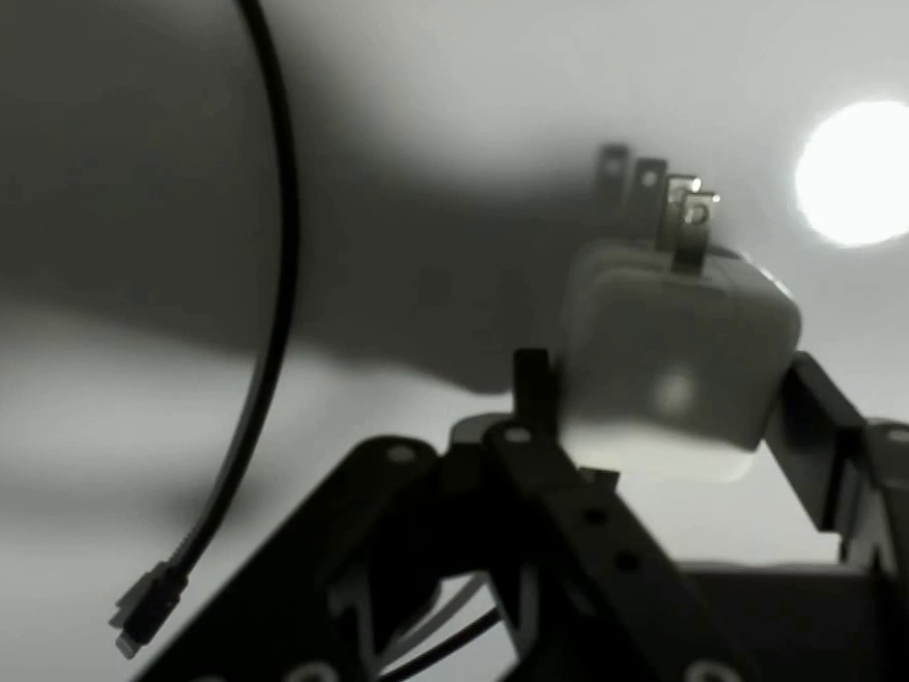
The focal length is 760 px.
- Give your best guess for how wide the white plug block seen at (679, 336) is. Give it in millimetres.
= 44
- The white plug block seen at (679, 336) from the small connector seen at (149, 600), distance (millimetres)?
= 149
